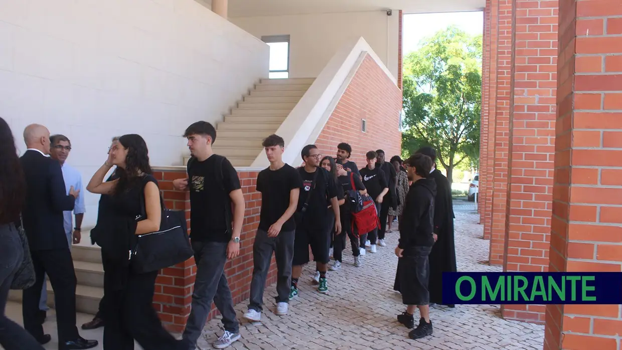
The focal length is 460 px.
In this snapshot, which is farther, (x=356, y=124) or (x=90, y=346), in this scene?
(x=356, y=124)

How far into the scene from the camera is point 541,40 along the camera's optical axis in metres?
4.94

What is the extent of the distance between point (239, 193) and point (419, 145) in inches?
1030

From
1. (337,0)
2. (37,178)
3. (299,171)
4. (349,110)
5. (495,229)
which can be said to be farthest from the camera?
(337,0)

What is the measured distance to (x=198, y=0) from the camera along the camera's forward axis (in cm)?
1864

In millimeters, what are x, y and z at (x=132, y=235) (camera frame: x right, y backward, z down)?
(-1214, -3092, 414)

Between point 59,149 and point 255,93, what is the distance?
7.06m

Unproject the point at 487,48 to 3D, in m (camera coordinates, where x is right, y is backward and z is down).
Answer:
(6.42, -16.58, -4.61)

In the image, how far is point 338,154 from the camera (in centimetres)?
731

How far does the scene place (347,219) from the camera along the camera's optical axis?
7.49m

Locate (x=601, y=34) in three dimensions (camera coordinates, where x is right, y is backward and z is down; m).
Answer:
(1.35, -2.12, -0.66)

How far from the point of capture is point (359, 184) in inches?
288

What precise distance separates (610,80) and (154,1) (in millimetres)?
7948

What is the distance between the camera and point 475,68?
27.8 m

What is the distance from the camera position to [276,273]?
654cm

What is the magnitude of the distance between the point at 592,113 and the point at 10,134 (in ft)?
11.3

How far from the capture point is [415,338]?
446 cm

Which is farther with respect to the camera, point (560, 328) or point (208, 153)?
point (208, 153)

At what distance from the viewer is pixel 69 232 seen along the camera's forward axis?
15.7 ft

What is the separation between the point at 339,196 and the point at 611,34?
432 centimetres

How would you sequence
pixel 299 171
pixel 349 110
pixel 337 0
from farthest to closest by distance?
pixel 337 0, pixel 349 110, pixel 299 171

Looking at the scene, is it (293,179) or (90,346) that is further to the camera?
(293,179)

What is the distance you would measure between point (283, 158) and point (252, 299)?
2401 millimetres
